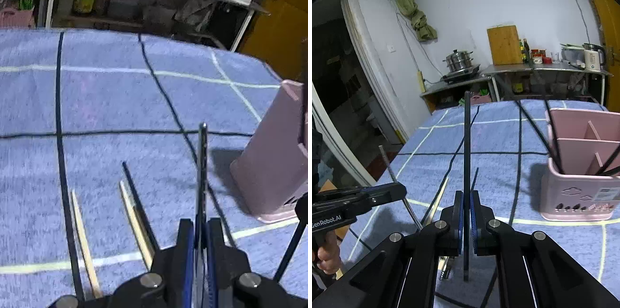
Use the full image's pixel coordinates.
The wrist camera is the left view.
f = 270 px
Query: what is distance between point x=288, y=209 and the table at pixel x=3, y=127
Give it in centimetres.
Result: 36.4
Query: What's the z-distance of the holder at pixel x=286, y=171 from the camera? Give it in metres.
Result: 0.257
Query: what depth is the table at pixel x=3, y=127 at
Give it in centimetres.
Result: 29.5
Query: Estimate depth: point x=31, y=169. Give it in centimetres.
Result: 27.0
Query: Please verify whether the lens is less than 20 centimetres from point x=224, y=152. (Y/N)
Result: N
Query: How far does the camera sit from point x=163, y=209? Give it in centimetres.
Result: 28.1
